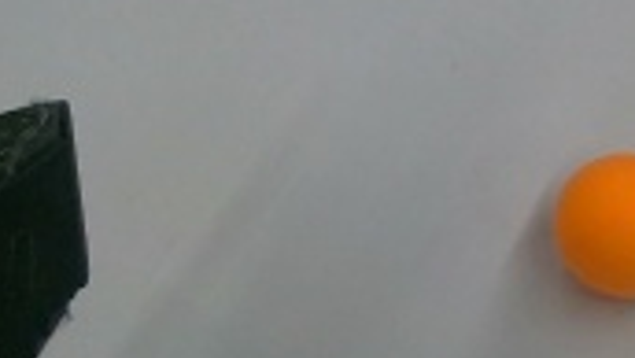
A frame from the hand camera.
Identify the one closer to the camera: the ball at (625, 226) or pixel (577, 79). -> Going with the ball at (625, 226).
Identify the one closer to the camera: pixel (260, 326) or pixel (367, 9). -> Going with pixel (260, 326).
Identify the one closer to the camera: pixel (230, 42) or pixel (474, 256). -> Going with pixel (474, 256).
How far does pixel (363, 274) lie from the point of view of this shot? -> 10 inches from the camera.
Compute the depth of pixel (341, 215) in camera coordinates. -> I'd say 11 inches.
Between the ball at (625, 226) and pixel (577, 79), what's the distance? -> 3 inches or so.
